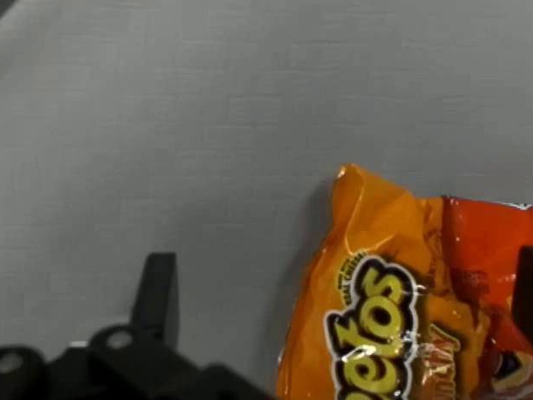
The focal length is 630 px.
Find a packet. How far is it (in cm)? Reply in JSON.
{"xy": [384, 342], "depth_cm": 18.5}
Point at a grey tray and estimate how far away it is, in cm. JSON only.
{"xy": [251, 41], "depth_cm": 18.2}
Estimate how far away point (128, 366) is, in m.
0.104
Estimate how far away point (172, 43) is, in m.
0.180
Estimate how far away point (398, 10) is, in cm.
18.3
